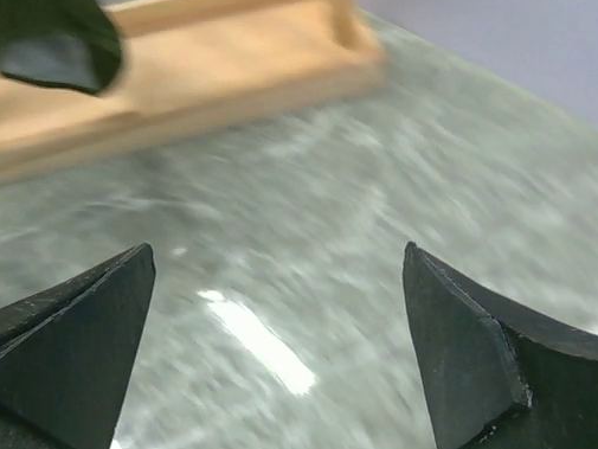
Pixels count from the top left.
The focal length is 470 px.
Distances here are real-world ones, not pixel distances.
From point (187, 357) to point (282, 239) it is 15.1 centimeters.
Between point (103, 79) and point (309, 212), the distance is 24.9 centimeters.
Relative to the camera, point (303, 164) sits at a depth of 55.2 centimeters.
The camera is separated from point (103, 79) by 43.5 centimeters.
Looking at point (342, 168) and point (115, 382), what sits nearer the lens is point (115, 382).
Point (282, 239) is at a depth of 50.2 centimeters.
The estimated depth of point (187, 357) from the camera is 44.4 centimeters.
